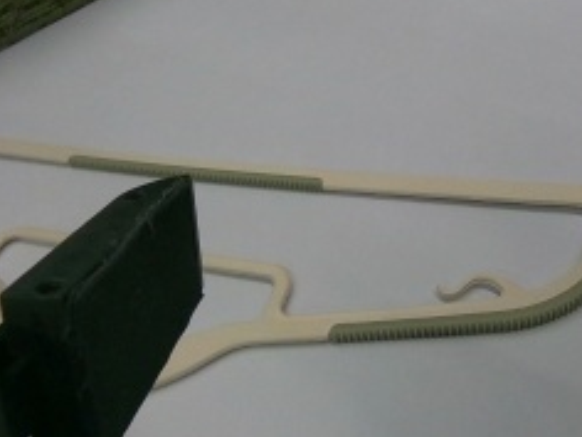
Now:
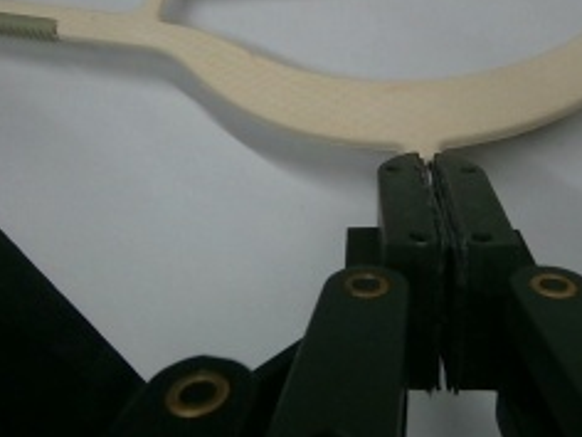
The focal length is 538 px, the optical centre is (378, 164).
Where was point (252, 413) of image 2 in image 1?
on the gripper
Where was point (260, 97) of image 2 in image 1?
hidden
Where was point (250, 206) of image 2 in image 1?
hidden
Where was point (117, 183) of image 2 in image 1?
out of view
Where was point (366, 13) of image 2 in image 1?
hidden
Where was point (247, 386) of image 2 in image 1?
on the gripper
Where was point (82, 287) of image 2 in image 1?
out of view
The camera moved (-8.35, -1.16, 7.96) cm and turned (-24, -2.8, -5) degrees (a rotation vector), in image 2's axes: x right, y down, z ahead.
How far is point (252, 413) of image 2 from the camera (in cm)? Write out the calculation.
Same point in image 1: it moves with the camera, so can't triangulate
Estimated depth ~ 5.3 cm
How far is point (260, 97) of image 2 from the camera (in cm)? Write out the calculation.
Same point in image 1: hidden, so can't triangulate
Estimated depth ~ 12.1 cm
